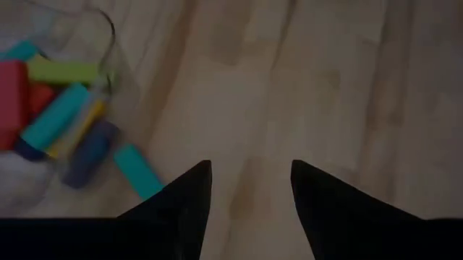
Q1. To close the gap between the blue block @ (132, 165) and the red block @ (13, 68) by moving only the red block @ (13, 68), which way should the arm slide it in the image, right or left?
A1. right

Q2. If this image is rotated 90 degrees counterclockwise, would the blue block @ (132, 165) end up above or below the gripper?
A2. below

